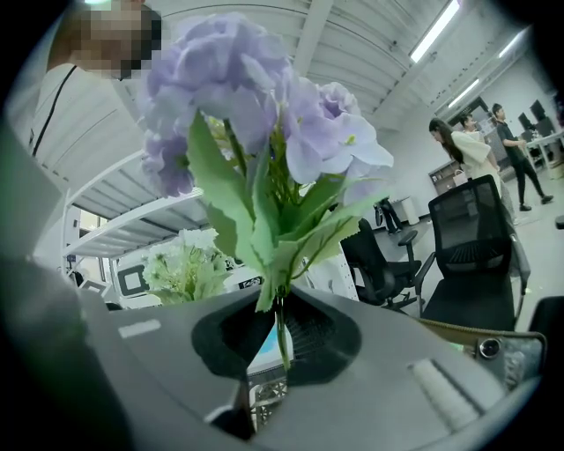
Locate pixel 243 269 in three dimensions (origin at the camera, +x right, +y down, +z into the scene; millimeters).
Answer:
(-154, 186, 482)

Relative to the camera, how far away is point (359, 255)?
2.829 ft

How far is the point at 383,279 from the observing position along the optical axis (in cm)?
73.3

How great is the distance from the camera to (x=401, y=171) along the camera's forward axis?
7.650 feet

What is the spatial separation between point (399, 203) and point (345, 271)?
317.8 cm

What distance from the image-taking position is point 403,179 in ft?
7.689

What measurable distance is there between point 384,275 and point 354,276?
245 millimetres

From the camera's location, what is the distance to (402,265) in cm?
79.2

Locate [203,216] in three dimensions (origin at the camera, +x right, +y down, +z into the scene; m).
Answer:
(-0.452, -0.030, 0.680)

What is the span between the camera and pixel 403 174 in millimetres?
2316

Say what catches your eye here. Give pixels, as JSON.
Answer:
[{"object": "purple heads", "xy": [251, 105]}]

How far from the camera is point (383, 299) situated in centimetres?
72.8

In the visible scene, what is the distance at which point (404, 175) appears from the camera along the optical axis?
2.284m
